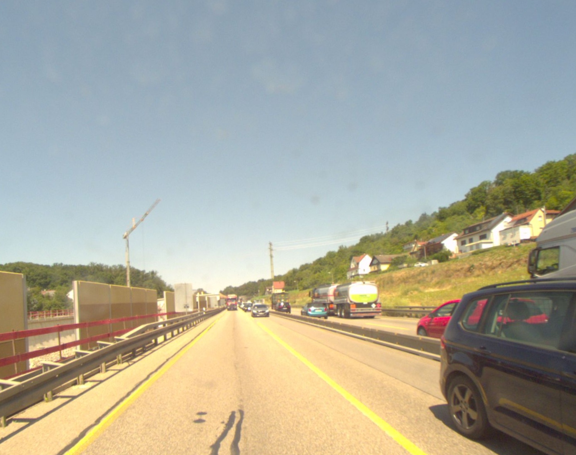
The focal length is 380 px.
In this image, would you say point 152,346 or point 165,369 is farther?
point 152,346

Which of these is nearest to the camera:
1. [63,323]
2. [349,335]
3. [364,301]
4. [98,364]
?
[98,364]

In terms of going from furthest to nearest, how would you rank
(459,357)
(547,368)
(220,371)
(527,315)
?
(220,371)
(459,357)
(527,315)
(547,368)

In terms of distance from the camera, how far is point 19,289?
12767mm

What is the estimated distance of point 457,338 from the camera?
4.88m

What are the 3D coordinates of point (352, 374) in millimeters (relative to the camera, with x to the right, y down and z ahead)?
(1367, 3190, 8158)

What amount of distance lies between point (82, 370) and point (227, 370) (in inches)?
143

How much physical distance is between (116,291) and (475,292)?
37.1 meters

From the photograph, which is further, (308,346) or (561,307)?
(308,346)

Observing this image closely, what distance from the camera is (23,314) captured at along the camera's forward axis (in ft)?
41.8

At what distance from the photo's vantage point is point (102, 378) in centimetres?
789

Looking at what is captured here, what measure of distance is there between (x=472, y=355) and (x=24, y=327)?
14847 mm

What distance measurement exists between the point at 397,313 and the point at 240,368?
981 inches

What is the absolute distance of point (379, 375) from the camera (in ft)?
26.7

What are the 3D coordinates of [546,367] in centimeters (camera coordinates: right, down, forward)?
(199, 111, 315)

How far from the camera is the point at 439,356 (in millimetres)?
4559

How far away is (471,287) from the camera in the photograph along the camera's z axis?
54884mm

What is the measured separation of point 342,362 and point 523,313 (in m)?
6.76

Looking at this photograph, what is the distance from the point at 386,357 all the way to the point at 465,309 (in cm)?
657

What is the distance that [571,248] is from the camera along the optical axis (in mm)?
11349

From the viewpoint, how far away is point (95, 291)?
20.3 meters

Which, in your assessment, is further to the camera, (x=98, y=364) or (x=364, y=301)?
(x=364, y=301)

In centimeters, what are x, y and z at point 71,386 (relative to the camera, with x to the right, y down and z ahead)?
(-365, 260, 556)
